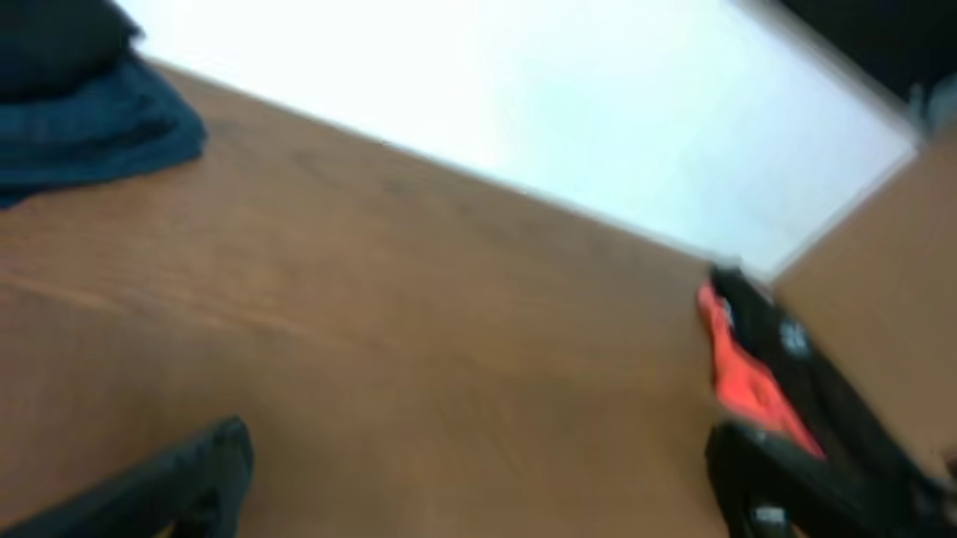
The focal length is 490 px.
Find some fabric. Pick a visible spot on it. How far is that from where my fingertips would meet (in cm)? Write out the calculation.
Where the fingertips would meet: pixel (477, 441), depth ≈ 9.5 cm
Fabric: pixel (108, 133), depth ≈ 36.9 cm
Ahead = object depth − fingertip depth = 36.9 − 9.5 = 27.4 cm
Right of the fingertips ≈ -28.6 cm
Down from the fingertips ≈ -13.9 cm
Straight-line distance = √(ahead² + right² + down²) = √(27.4² + (-28.6)² + (-13.9)²) = 42.0 cm
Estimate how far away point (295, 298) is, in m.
0.399
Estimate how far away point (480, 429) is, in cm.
40.1
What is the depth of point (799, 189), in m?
0.873
